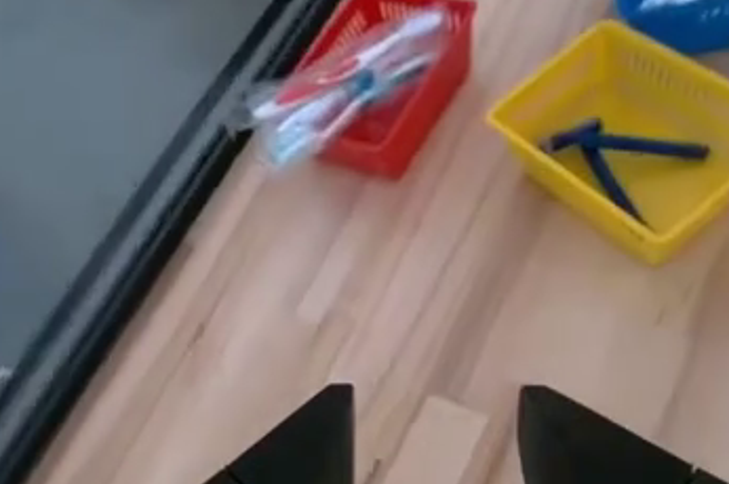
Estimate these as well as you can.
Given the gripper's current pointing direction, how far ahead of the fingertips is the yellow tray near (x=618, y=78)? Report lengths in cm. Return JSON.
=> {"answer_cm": 40.9}
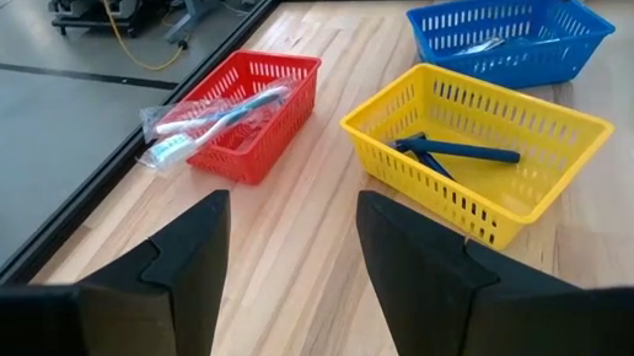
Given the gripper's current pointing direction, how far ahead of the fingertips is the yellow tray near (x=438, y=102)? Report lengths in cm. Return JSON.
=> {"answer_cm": 26.0}
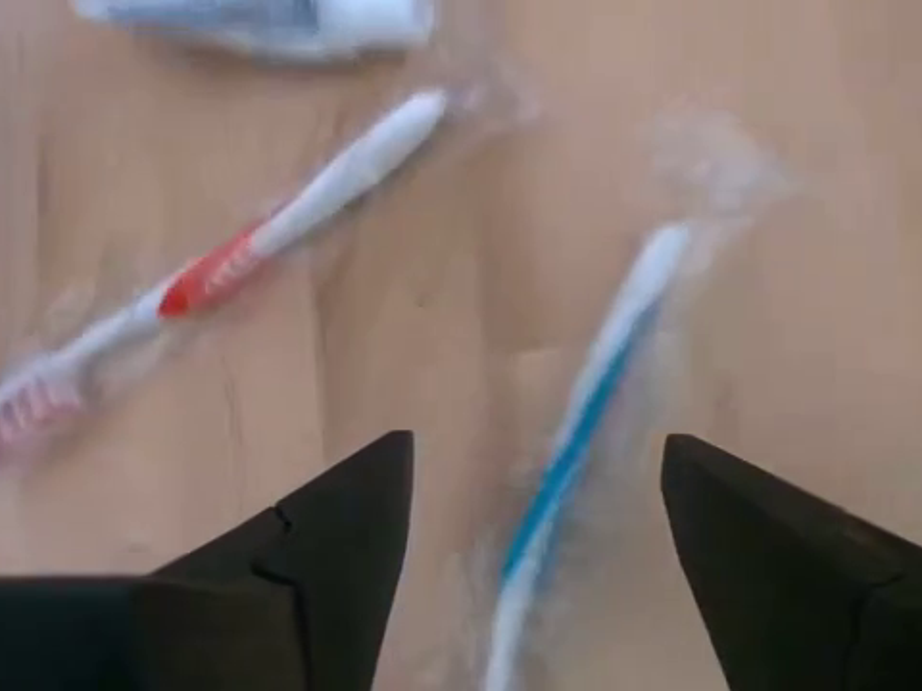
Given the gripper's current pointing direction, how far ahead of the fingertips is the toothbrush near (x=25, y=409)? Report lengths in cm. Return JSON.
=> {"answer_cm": 7.0}
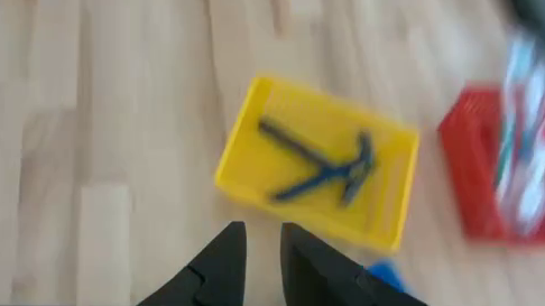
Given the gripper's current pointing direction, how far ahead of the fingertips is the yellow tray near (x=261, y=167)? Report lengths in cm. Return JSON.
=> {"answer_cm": 22.0}
